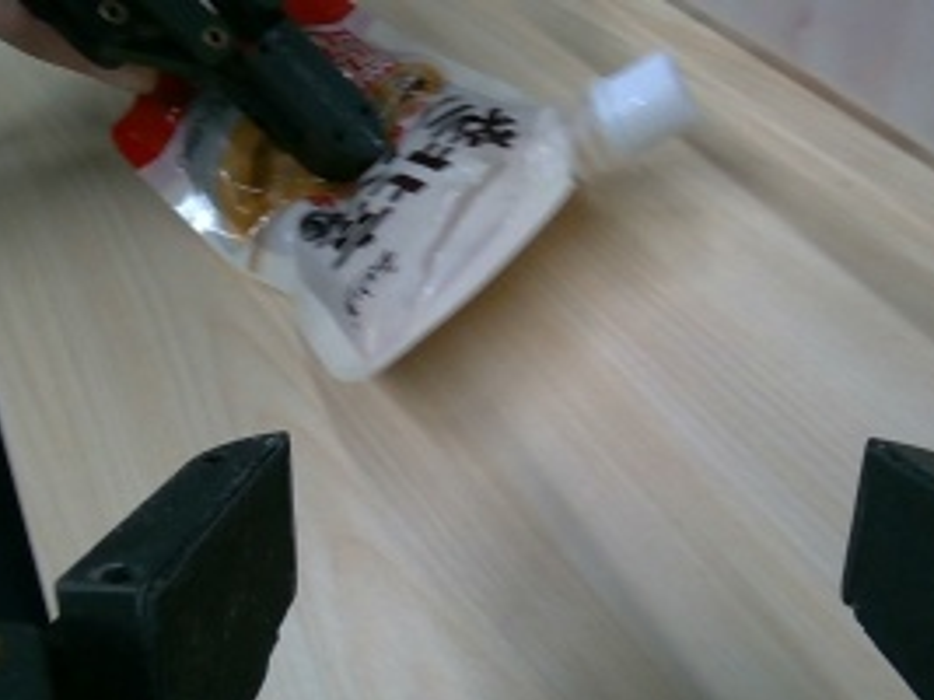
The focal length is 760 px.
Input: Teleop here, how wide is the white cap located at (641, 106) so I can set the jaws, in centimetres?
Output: That'd be about 2.0 cm.
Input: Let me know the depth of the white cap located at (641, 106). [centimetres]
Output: About 16.5 cm from the camera.
